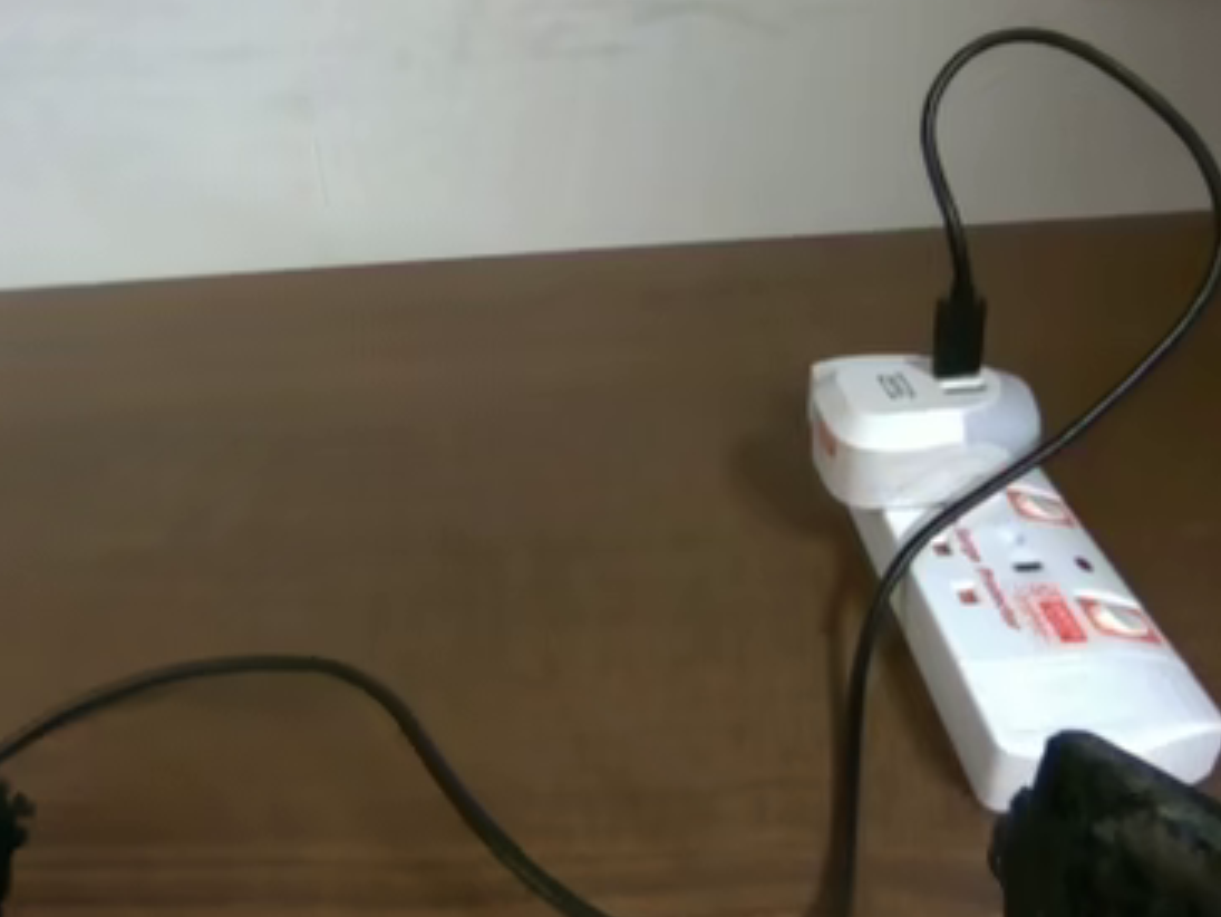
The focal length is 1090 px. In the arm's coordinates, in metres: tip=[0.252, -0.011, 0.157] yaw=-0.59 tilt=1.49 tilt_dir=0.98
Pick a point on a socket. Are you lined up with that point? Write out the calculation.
Socket: pixel (1045, 630)
Going straight down, the gripper lands: below the image
Offset right in the image ≈ 0.139 m
Offset up in the image ≈ 0.166 m
Image right, in the arm's axes = (cos(yaw), sin(yaw)) = (cos(-0.59), sin(-0.59)) = (0.831, -0.556)
Image up, in the arm's axes = (-sin(yaw), cos(yaw)) = (0.556, 0.831)
Move = offset right · image right + offset up · image up = 0.139 · (0.831, -0.556) + 0.166 · (0.556, 0.831) = (0.208, 0.061) m
Goal = tip + move = (0.252, -0.011) + (0.208, 0.061) = (0.460, 0.050) m
Length of the move = √(0.208² + 0.061²) = 0.217 m
Lined up (within 0.02 m)? 0.217 ≥ 0.02, so no
